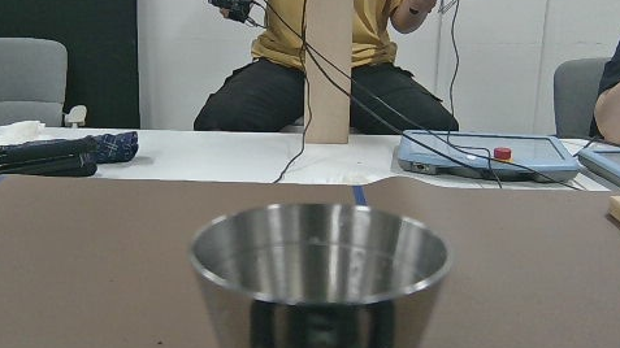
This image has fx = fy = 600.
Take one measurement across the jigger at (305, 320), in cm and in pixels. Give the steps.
Physical size ≈ 3.8 cm
Edge pixels: (211, 320), (428, 320)
Apparent size = 428 - 211 = 217 px
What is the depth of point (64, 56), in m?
2.30
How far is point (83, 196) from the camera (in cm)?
62.1
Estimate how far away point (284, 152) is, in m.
1.20
